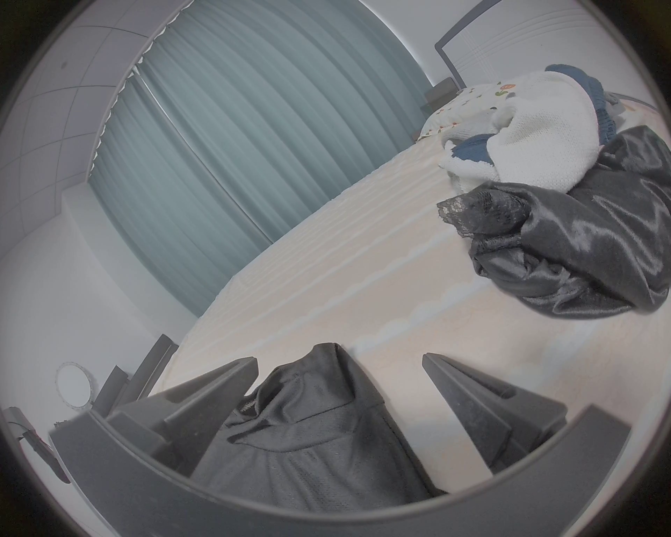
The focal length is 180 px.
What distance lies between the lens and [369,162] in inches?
46.01

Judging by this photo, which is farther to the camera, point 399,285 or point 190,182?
point 190,182

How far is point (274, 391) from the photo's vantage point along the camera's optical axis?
0.137 meters

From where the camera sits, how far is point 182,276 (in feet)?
5.302

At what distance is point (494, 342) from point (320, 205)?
1.358m

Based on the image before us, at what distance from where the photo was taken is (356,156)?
3.766 ft

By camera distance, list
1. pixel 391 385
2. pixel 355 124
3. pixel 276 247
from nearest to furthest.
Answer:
pixel 391 385 → pixel 276 247 → pixel 355 124

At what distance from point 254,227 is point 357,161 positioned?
95.7 cm

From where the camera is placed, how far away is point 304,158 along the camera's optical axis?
1.155m

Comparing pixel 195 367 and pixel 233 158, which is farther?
pixel 233 158

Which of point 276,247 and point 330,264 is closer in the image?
point 330,264

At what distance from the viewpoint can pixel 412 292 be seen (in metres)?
0.151

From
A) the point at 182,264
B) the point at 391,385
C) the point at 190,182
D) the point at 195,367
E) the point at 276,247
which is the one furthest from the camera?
the point at 182,264

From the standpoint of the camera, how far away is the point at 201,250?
1494 millimetres

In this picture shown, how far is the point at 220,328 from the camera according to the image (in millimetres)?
463

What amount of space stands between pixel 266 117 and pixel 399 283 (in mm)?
1460

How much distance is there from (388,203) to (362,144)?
3.459ft

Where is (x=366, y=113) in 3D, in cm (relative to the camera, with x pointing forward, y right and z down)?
(99.7, 21.8, -106.4)

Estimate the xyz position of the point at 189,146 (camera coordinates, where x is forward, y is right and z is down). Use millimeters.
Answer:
(1031, -1166, -982)

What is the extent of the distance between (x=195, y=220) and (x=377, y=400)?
1.862 m

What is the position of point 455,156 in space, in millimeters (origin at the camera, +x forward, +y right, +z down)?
(158, 134, -125)

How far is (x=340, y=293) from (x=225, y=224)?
155.1cm

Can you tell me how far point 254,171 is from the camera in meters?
1.189
